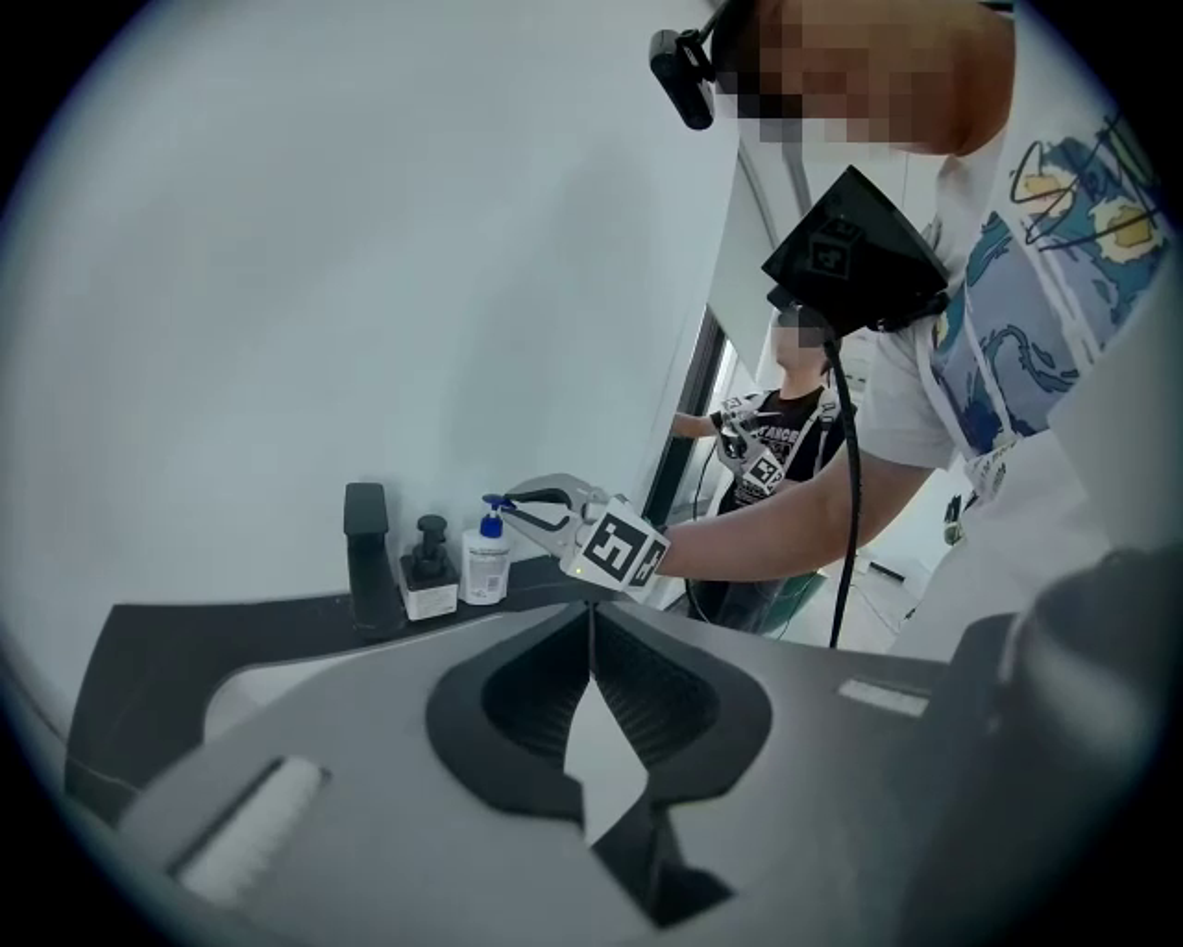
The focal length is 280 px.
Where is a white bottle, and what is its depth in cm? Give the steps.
Location: (487, 566)
Opposite edges: (462, 550), (508, 552)
Apparent size = √((508 − 462)² + (552 − 550)²) = 46 px
Physical size ≈ 6.2 cm
Distance from the camera = focal length × physical size ÷ apparent size = 280 × 6.2 ÷ 46 = 37.7 cm
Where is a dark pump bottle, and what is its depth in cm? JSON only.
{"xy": [427, 578], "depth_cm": 30.8}
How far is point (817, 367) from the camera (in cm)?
60.3
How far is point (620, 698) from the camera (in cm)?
8.8
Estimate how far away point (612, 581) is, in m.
0.25
